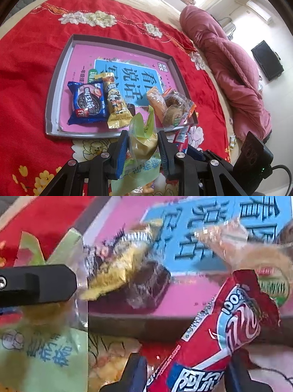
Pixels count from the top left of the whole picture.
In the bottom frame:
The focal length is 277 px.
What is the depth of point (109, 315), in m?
0.180
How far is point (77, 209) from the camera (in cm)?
37.5
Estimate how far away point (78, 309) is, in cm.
13.5
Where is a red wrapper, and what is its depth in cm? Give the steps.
Location: (209, 357)
Edges: (174, 348), (216, 385)
Size in pixels = √((216 − 174)² + (385 − 348)²) = 56 px
Physical size ≈ 2.3 cm
Depth = focal length × physical size ÷ size in pixels = 277 × 2.3 ÷ 56 = 11.4 cm
